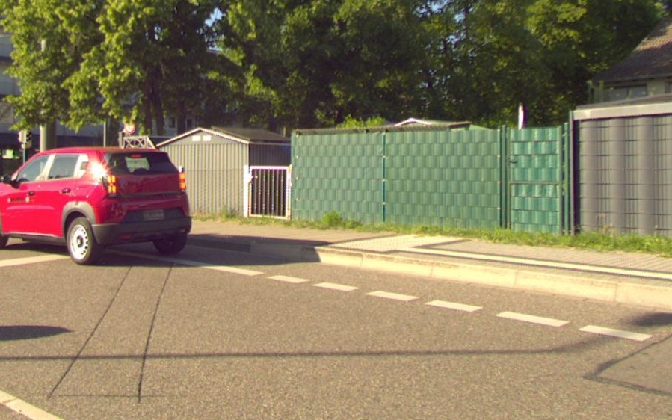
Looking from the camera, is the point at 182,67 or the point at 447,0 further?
the point at 447,0

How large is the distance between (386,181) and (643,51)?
2624 cm

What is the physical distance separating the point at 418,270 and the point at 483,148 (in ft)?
12.7

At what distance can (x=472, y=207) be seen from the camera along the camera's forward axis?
498 inches

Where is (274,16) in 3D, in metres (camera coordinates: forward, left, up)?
(19.68, 1.60, 4.98)

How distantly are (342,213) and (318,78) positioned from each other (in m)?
12.9

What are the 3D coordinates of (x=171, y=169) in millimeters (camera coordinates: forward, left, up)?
(10119, 2253, 532)

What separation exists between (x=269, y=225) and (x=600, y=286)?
6481 millimetres

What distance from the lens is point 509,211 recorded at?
12443mm

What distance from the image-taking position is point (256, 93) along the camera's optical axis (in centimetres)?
2688

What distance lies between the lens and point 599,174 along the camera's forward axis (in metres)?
11.7

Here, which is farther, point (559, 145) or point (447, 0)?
point (447, 0)

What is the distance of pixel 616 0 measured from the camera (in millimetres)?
40362

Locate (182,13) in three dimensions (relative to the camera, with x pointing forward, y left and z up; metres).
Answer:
(20.41, 4.25, 5.40)

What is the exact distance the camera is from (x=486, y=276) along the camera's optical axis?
29.2 feet

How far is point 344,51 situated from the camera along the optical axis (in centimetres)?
2619

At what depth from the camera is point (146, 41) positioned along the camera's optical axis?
18.0m

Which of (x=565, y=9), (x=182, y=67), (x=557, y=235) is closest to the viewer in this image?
(x=557, y=235)

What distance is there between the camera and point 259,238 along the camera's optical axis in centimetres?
1122

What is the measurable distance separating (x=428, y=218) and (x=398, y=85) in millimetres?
15115

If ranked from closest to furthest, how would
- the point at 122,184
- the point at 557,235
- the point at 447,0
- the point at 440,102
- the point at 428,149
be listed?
the point at 122,184 → the point at 557,235 → the point at 428,149 → the point at 440,102 → the point at 447,0

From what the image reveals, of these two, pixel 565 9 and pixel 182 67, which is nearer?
pixel 182 67

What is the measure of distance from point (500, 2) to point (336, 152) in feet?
58.8
